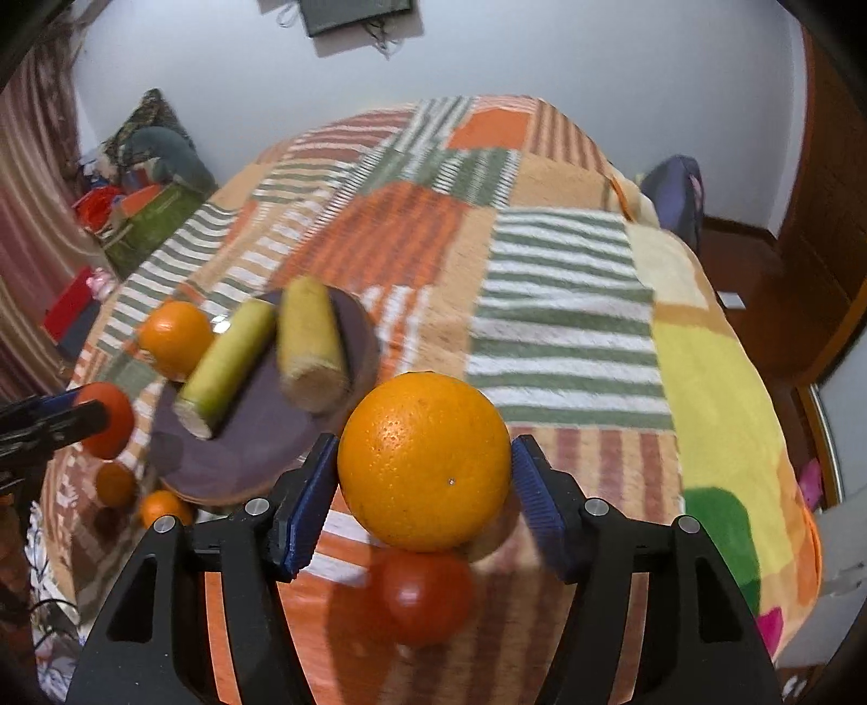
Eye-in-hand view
If the camera rolled a full turn around its lens axis, which side of the image would the dark round plate at (263, 436) be on, right or left? Answer: left
If this photo were placed immediately to the right of another photo, would the dark round plate at (263, 436) be closer to the join than to this photo's outer edge? Answer: yes
